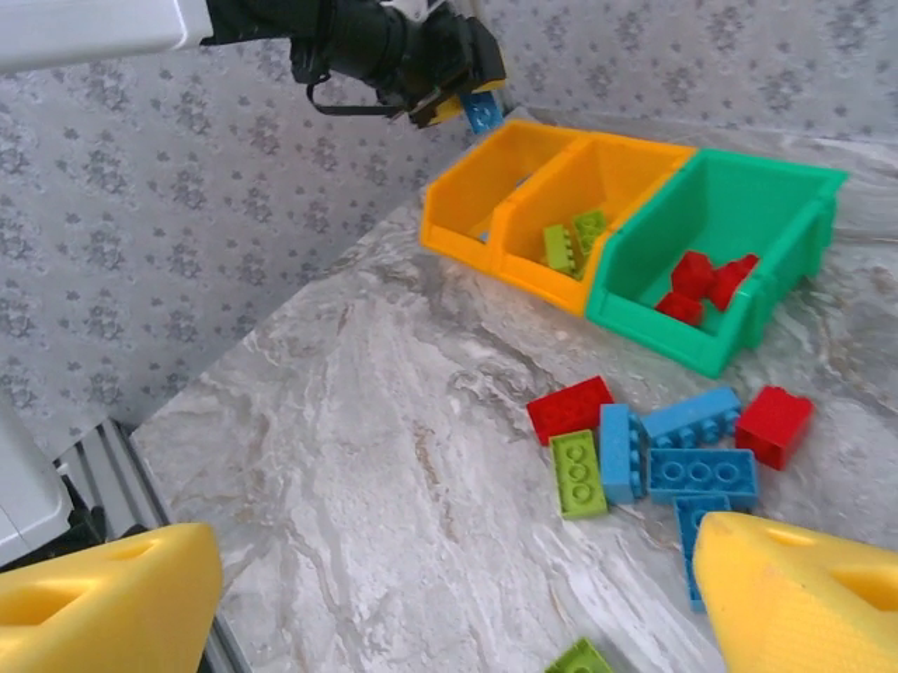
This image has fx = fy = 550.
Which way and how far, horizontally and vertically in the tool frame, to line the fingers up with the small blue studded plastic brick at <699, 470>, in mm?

To center the small blue studded plastic brick at <699, 470> on the tool axis, the gripper moves 163mm right and 160mm down.

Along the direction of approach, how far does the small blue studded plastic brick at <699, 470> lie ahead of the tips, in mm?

That'd be 216mm.

